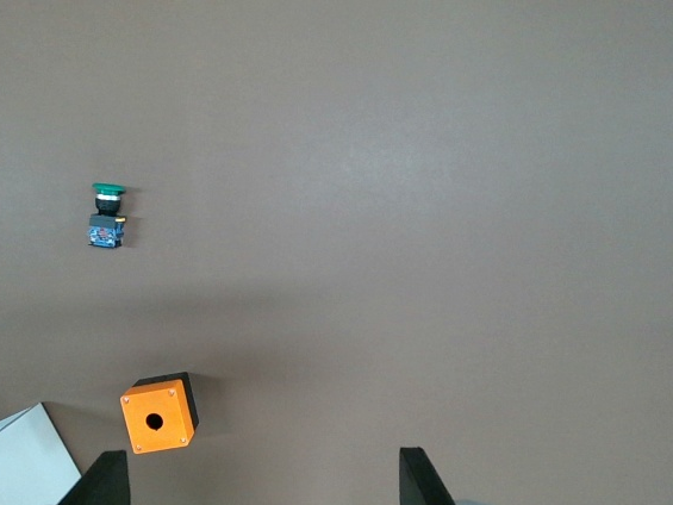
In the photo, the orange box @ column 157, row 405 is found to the left of the gripper.
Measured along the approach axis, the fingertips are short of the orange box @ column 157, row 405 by 0.395 m.
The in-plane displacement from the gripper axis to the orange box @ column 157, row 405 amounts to 0.155 m to the left and 0.133 m down.
